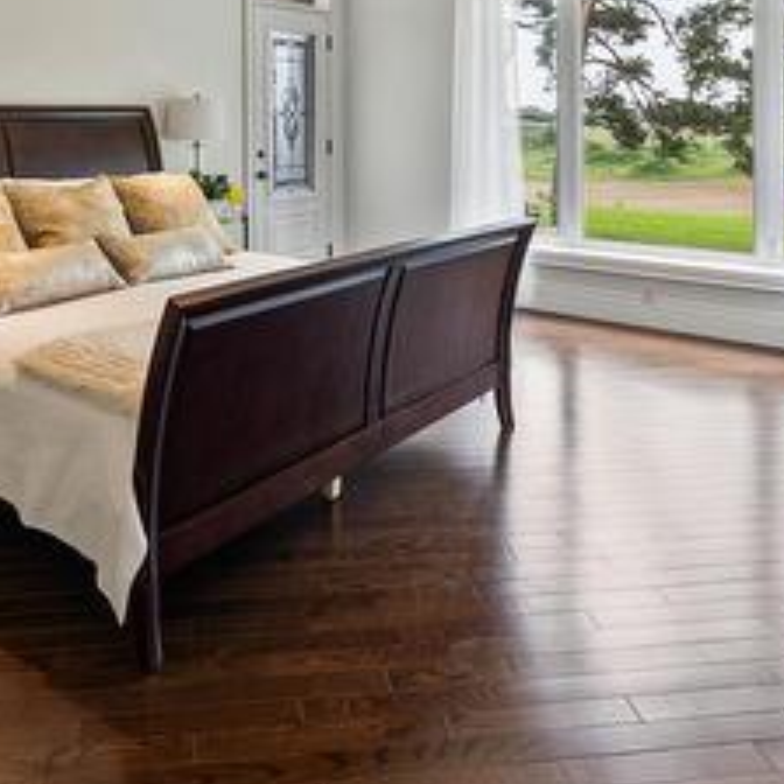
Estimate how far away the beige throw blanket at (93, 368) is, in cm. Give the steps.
Endpoints: (14, 360), (149, 360)
Real size ≈ 36.0 cm
Apparent size = 149 − 14 = 135 px
Focal length ≈ 1020 px
Depth = focal length × real size / apparent size = 1020 × 36.0 / 135 = 272.0 cm
